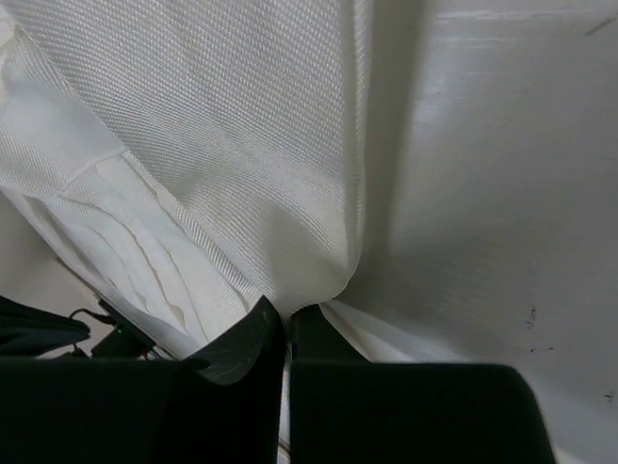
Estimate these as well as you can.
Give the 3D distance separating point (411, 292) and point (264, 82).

6.4 centimetres

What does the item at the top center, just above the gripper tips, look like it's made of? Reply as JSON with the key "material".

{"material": "woven fabric"}

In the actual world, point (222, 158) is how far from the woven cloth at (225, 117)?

1.5 centimetres

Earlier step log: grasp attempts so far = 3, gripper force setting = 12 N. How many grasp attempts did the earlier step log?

The earlier step logged 3 grasp attempts.

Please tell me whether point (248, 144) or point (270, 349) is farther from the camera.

point (248, 144)

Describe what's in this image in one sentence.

A dark gripper at the bottom of the frame is at the edge of some bunched, off-white textured fabric lying over a scuffed pale surface.

